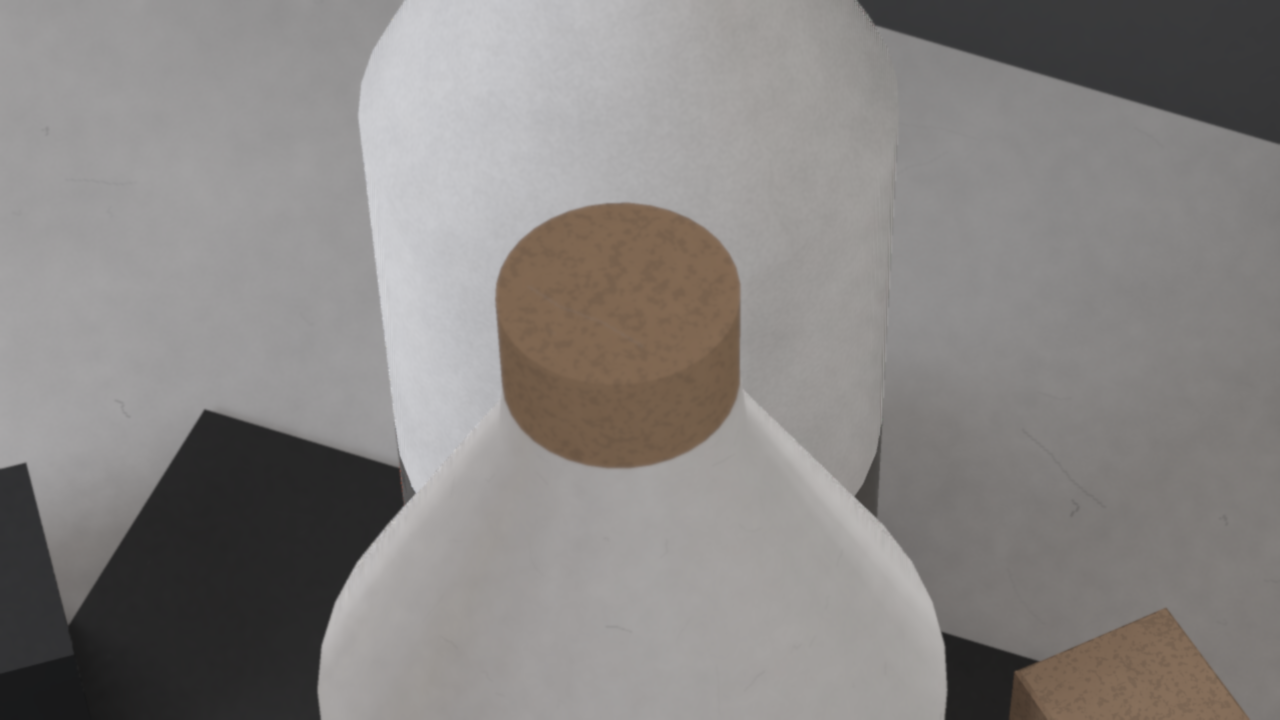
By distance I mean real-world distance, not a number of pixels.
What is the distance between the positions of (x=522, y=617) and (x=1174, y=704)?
0.835 ft

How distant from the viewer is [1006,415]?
0.795 metres

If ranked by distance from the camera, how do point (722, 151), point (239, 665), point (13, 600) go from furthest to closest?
point (239, 665), point (13, 600), point (722, 151)

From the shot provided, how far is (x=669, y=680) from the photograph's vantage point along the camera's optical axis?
1.370 feet

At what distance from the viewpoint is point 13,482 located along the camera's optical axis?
0.713 metres

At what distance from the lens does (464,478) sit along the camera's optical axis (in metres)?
0.427

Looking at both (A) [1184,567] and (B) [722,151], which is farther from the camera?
(A) [1184,567]

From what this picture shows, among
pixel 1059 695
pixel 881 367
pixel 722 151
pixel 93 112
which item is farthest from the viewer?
pixel 93 112

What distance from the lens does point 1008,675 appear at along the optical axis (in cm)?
74.1

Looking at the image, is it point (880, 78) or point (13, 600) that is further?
point (13, 600)

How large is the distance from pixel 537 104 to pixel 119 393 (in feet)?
1.087

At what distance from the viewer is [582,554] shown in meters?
0.411

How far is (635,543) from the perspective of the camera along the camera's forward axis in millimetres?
410

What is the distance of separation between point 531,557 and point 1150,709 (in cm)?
25.5

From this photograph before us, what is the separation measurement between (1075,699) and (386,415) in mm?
222

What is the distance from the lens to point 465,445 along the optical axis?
0.434 meters

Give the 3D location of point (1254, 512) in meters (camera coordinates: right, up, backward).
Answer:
(0.145, -0.036, -0.774)

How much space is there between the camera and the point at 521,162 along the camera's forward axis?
50.1 cm

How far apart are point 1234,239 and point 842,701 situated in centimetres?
42.4

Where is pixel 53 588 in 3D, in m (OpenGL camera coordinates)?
(-0.124, -0.048, -0.694)

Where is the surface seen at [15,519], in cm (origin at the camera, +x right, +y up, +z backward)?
(-13.5, -3.4, -70.7)

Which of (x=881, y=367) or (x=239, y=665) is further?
(x=239, y=665)
